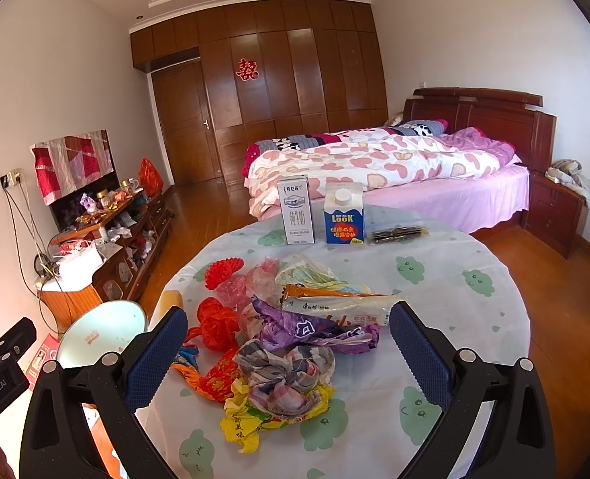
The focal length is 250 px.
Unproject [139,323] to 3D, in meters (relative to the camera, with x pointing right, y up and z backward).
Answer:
(-0.308, -0.170, -0.404)

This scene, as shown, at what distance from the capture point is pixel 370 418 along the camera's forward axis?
17.8 cm

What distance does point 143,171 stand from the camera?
1.823 metres

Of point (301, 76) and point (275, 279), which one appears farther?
point (301, 76)

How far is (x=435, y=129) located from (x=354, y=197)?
2.286 meters

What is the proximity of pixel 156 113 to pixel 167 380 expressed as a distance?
4249 mm

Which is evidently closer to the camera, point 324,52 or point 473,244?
point 473,244

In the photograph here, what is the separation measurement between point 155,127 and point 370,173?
3.712 meters

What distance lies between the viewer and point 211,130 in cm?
352.7

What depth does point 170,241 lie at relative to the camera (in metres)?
2.025

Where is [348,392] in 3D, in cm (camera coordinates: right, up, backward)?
(5.5, -15.5, -21.3)

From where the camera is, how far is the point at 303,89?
303.9 cm

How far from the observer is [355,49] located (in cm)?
288.1

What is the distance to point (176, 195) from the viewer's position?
3.429m

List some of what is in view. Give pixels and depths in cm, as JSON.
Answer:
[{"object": "purple foil wrapper", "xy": [290, 326], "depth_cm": 22.0}, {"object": "yellow crinkled wrapper", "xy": [250, 419], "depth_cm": 16.4}, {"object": "white milk carton", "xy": [299, 210], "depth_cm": 45.8}, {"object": "crumpled checked pink-and-grey plastic bag", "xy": [286, 374], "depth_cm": 19.2}, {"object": "white cap", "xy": [345, 195], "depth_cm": 43.2}]

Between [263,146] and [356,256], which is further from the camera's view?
[263,146]

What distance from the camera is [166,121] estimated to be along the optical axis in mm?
3323

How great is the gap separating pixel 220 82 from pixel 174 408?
3.590 meters
